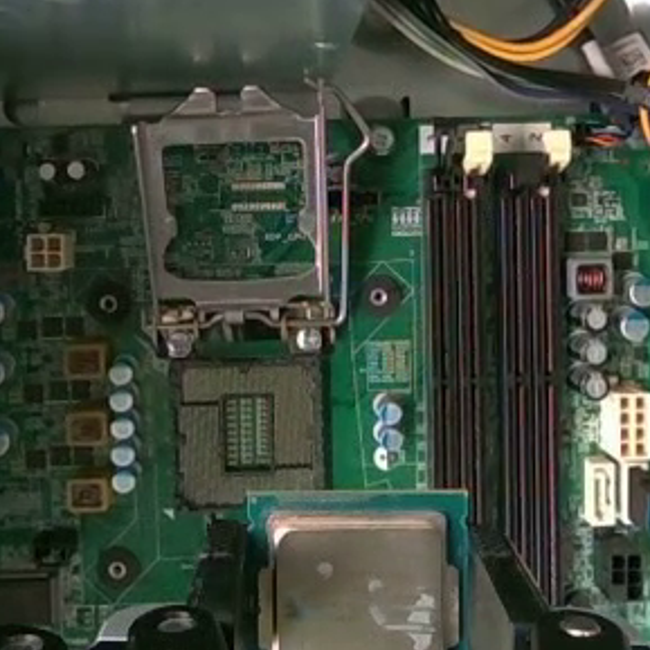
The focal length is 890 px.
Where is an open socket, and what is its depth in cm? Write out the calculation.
Position in the image: (246, 437)
Edges: (179, 436), (325, 427)
Apparent size = sqrt((325 - 179)^2 + (436 - 427)^2) = 146 px
Real size: about 4.0 cm
Distance from the camera = focal length * real size / apparent size = 890 * 4.0 / 146 = 24.4 cm
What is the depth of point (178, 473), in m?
0.24
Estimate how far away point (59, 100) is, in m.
0.24
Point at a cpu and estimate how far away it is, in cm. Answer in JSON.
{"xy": [358, 601], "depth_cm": 14.7}
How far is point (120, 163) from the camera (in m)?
0.24
